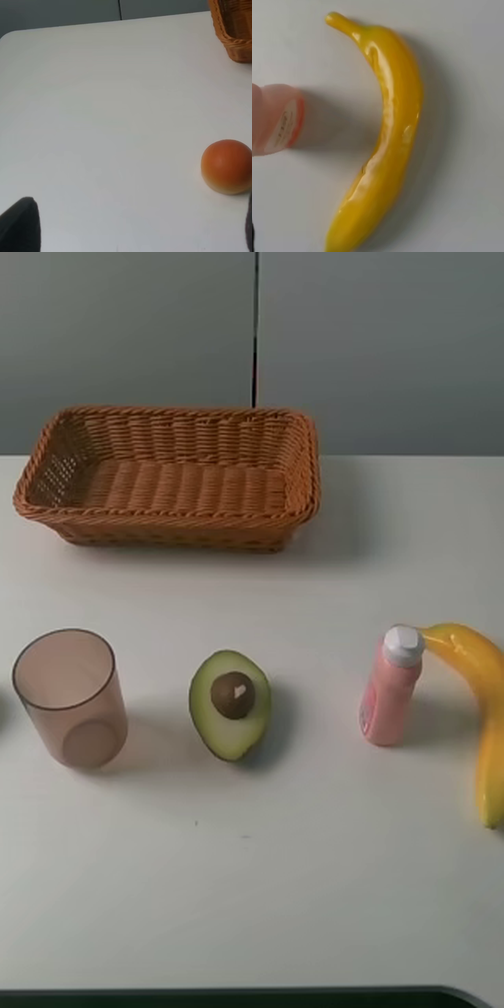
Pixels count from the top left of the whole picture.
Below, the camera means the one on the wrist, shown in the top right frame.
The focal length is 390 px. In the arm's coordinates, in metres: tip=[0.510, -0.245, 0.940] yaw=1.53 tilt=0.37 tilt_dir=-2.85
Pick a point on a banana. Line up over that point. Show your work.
Banana: pixel (393, 115)
Going straight down, the gripper lands at: (415, 124)
Offset right in the image: about -0.017 m
Offset up in the image: about 0.007 m
Image right, in the arm's axes = (cos(yaw), sin(yaw)) = (cos(1.53), sin(1.53)) = (0.041, 0.999)
Image up, in the arm's axes = (-sin(yaw), cos(yaw)) = (-0.999, 0.041)
Move = offset right * image right + offset up * image up = -0.017 * (0.041, 0.999) + 0.007 * (-0.999, 0.041) = (-0.008, -0.017) m
Goal = tip + move = (0.510, -0.245) + (-0.008, -0.017) = (0.502, -0.262) m
Length of the move = sqrt((-0.008)^2 + (-0.017)^2) = 0.019 m
Lined up already (within 0.02 m)? 0.019 < 0.02, so yes
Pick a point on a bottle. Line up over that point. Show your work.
Bottle: pixel (253, 121)
Going straight down, the gripper lands at: (415, 124)
Offset right in the image: about -0.098 m
Offset up in the image: about 0.008 m
Image right, in the arm's axes = (cos(yaw), sin(yaw)) = (cos(1.53), sin(1.53)) = (0.041, 0.999)
Image up, in the arm's axes = (-sin(yaw), cos(yaw)) = (-0.999, 0.041)
Move = offset right * image right + offset up * image up = -0.098 * (0.041, 0.999) + 0.008 * (-0.999, 0.041) = (-0.012, -0.098) m
Goal = tip + move = (0.510, -0.245) + (-0.012, -0.098) = (0.498, -0.343) m
Length of the move = sqrt((-0.012)^2 + (-0.098)^2) = 0.099 m
Lined up already (within 0.02 m)? 0.099 >= 0.02, so no
